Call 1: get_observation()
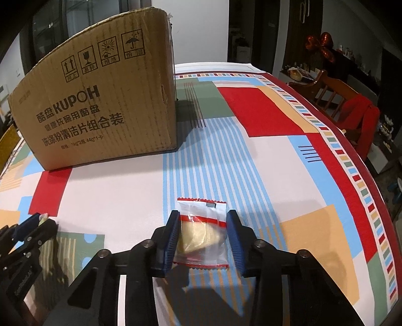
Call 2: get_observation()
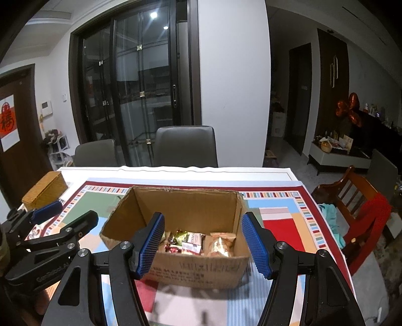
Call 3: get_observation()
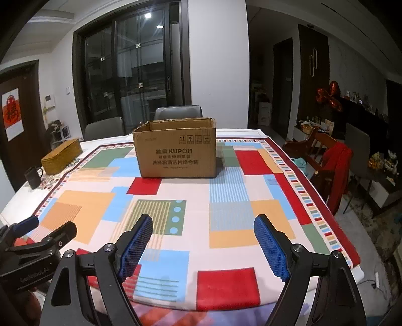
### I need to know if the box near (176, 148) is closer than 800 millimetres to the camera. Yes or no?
Yes.

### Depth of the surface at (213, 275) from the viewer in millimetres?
Roughly 217 millimetres from the viewpoint.

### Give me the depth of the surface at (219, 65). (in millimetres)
Close to 1253 millimetres.

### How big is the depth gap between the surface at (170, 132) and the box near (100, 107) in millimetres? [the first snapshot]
Just about 40 millimetres.

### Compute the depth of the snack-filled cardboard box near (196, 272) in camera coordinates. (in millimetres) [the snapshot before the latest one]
Roughly 197 millimetres from the viewpoint.

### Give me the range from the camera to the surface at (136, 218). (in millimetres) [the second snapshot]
It's 324 millimetres away.

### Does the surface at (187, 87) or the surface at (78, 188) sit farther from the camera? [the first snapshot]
It would be the surface at (187, 87).

